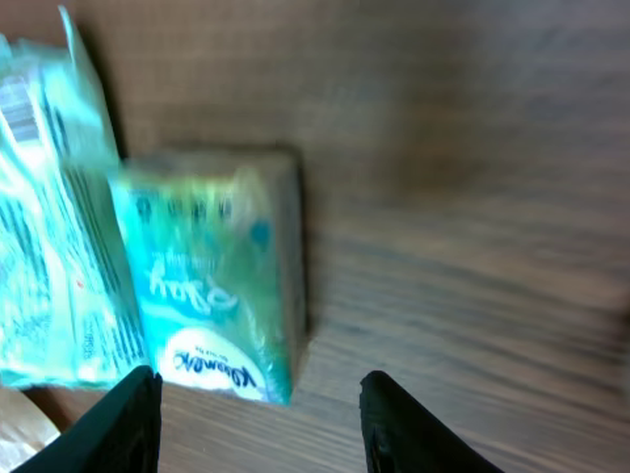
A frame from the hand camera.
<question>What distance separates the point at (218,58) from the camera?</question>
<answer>~121 mm</answer>
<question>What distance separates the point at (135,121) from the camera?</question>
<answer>~134 mm</answer>
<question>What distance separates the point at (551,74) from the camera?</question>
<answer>~108 mm</answer>
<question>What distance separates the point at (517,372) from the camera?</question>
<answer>~140 mm</answer>
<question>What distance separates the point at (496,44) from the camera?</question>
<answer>~108 mm</answer>
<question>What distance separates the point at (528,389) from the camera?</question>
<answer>~142 mm</answer>
